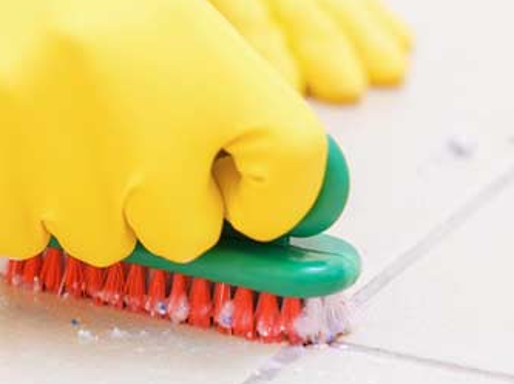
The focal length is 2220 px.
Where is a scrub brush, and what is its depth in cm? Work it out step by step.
Position in the image: (227, 276)
Edge pixels: (11, 282), (357, 267)
Size in the image = sqrt((357 - 11)**2 + (282 - 267)**2) = 346 px
Physical size ~ 11.5 cm
Depth = focal length * physical size / size in the image = 2220 * 11.5 / 346 = 73.8 cm
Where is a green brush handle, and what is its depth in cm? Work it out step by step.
Position in the image: (283, 252)
Edge pixels: (54, 245), (351, 245)
Size in the image = 351 - 54 = 297 px
Physical size ~ 9.7 cm
Depth = focal length * physical size / size in the image = 2220 * 9.7 / 297 = 72.5 cm
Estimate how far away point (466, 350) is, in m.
0.734
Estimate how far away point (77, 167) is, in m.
0.716
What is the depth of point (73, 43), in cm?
70.4
